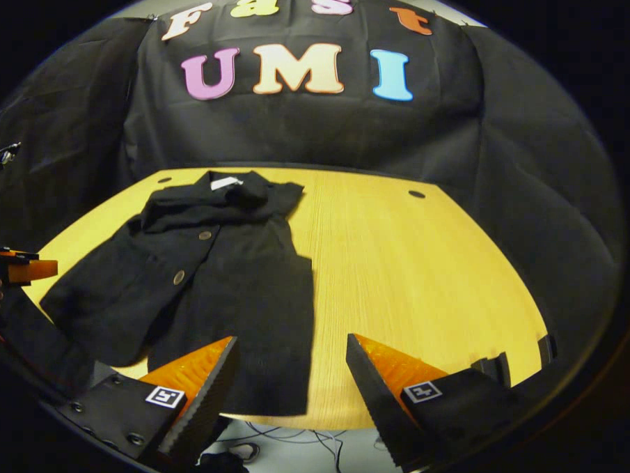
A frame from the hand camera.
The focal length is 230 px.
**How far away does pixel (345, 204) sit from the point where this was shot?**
0.515 m

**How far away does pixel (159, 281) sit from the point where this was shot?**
0.241 m

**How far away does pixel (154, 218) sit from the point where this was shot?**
0.363 m

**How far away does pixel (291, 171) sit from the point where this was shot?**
0.747 m

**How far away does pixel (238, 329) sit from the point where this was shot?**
0.205 m

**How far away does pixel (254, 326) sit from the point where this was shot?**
0.212 m

